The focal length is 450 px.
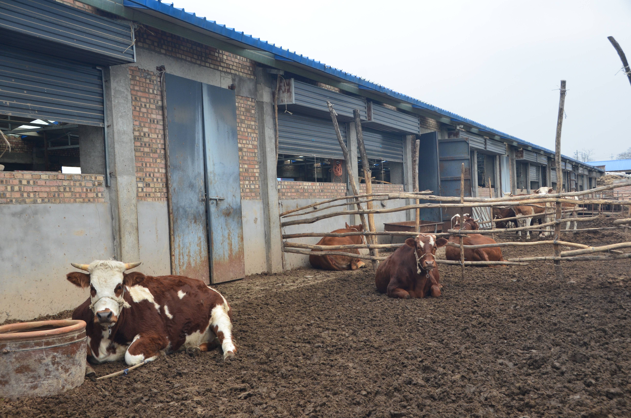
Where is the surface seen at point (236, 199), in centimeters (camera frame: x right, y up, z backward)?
(-136, 15, -768)

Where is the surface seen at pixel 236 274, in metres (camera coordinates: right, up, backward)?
(-1.33, -1.11, -7.63)

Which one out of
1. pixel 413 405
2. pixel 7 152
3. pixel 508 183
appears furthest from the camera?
pixel 508 183

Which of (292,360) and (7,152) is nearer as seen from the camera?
(292,360)

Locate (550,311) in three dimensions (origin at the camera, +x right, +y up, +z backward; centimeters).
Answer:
(248, -108, -476)

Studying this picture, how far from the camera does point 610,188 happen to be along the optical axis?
5840 mm

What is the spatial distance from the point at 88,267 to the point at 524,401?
3.19 meters

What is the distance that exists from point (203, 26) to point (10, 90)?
264 cm

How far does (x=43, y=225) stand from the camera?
5117 millimetres

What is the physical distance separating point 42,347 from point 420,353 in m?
2.76

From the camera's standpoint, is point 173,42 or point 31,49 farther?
point 173,42

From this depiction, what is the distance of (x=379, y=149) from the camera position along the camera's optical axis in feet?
40.0

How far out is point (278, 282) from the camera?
295 inches

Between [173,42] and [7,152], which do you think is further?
[7,152]

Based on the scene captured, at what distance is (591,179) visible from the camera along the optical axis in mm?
39250

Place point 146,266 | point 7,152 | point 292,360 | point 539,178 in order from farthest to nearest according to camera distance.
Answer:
point 539,178 → point 7,152 → point 146,266 → point 292,360

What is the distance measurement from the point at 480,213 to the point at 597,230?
17.1 ft

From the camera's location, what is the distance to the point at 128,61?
582 centimetres

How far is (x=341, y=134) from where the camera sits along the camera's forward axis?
32.7ft

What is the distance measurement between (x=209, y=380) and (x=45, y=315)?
289 cm

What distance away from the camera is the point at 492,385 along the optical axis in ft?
9.61

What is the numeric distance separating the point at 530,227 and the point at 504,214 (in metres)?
8.36

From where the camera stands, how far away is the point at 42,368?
2957mm
